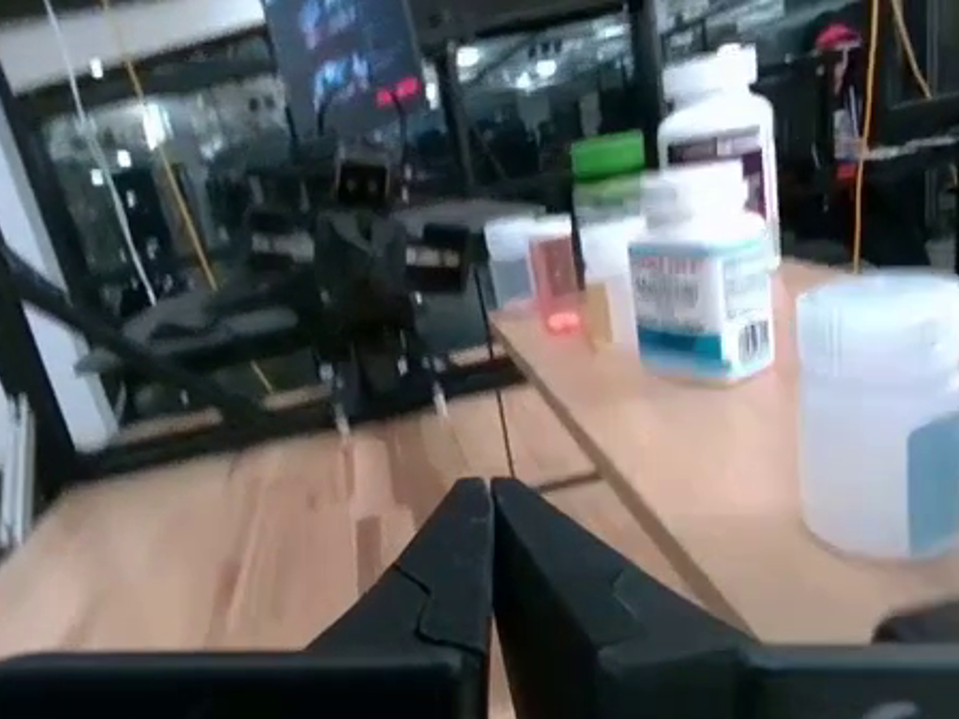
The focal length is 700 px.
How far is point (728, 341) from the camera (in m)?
0.27
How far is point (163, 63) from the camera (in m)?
3.64
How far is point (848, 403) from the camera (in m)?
0.15
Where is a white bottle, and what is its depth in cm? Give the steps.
Position in the image: (720, 125)
Endpoints: (663, 161), (776, 154)
Span in pixels = sqrt((776 - 663)^2 + (161 - 154)^2) = 113 px
Real span: about 6.9 cm
Distance = focal length * real span / span in pixels = 700 * 6.9 / 113 = 42.7 cm
